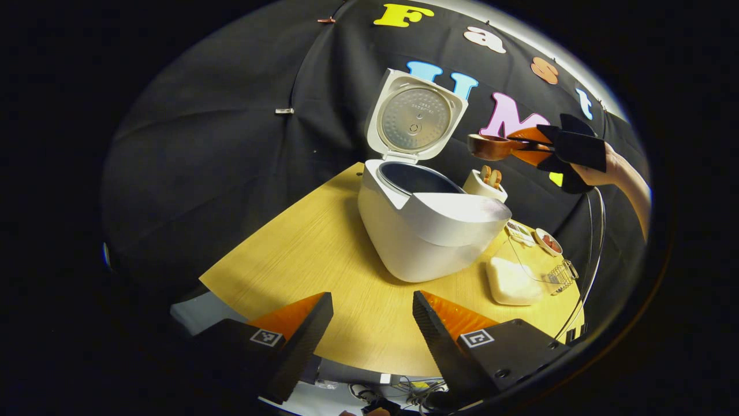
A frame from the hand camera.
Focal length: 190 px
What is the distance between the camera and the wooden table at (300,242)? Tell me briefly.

The distance between the lens and the wooden table at (300,242) is 14.0 in.

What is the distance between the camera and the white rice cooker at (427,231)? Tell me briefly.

The distance between the lens and the white rice cooker at (427,231) is 8.9 in.

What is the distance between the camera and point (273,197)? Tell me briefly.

The distance between the lens and point (273,197) is 34.2 in.

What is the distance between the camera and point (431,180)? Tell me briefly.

The distance between the lens and point (431,180) is 18.0 in.

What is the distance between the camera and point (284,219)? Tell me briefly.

The distance between the lens and point (284,219) is 15.9 in.

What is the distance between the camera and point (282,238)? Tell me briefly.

The distance between the lens and point (282,238) is 13.8 in.

